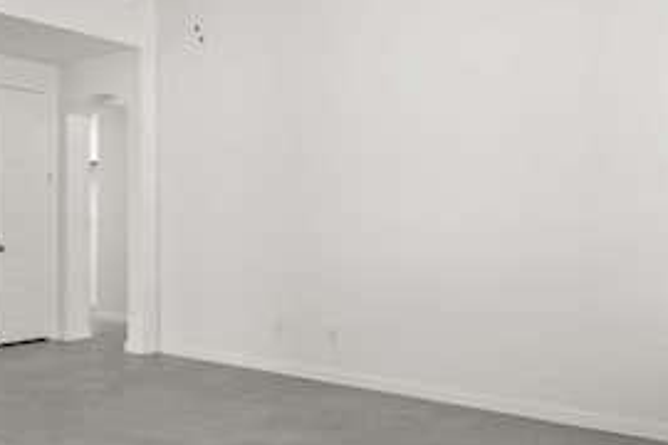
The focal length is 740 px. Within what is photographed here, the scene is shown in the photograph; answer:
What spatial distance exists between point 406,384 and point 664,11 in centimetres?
283

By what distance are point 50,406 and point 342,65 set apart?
128 inches

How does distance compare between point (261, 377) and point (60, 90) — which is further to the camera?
point (60, 90)

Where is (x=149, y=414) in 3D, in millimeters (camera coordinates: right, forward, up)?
(-1192, 4631, -1228)

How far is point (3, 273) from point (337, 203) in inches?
140

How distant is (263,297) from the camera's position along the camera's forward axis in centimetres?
616

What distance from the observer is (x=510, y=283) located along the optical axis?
501 cm

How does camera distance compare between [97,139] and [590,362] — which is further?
[97,139]

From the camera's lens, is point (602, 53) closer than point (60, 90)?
Yes

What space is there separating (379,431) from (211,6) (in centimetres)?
393

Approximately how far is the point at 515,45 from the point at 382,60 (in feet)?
3.16

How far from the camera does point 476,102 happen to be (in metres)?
5.13

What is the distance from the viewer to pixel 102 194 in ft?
31.6

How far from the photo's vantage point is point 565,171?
190 inches

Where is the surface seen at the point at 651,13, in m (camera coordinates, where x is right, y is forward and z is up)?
(1.76, 4.56, 1.18)

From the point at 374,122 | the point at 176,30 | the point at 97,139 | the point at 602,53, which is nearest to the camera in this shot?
the point at 602,53

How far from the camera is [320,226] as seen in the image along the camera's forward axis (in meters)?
5.83

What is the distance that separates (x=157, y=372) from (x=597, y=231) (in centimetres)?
343

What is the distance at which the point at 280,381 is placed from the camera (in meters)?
5.76

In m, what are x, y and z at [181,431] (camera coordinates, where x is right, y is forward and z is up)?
(-0.91, 4.28, -1.23)

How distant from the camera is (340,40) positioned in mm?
5722

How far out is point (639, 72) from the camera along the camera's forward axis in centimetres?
459

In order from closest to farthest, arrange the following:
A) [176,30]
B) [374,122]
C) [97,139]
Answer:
[374,122]
[176,30]
[97,139]
